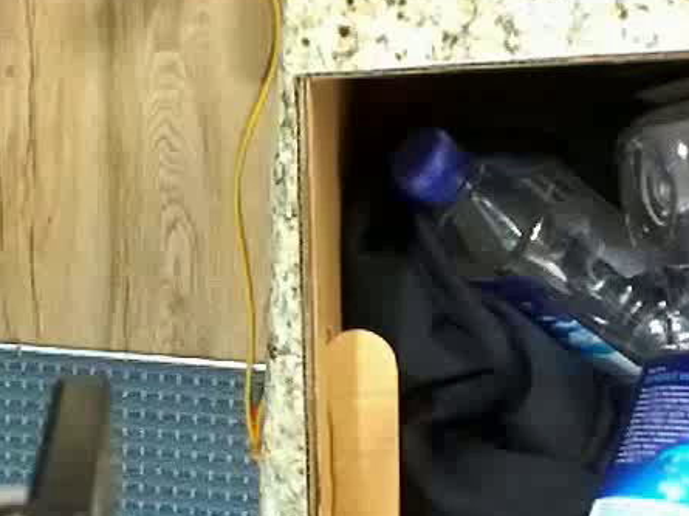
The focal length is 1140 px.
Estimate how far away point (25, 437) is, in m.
1.673
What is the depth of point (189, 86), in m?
1.505
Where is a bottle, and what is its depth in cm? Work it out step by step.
Pixel: (528, 230)
Edges: (509, 295), (589, 189)
Size in pixels = √((589 - 509)² + (295 - 189)²) = 133 px
True size ≈ 6.1 cm
Depth = focal length · true size / size in pixels = 1140 · 6.1 / 133 = 52.3 cm
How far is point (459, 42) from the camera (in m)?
0.428
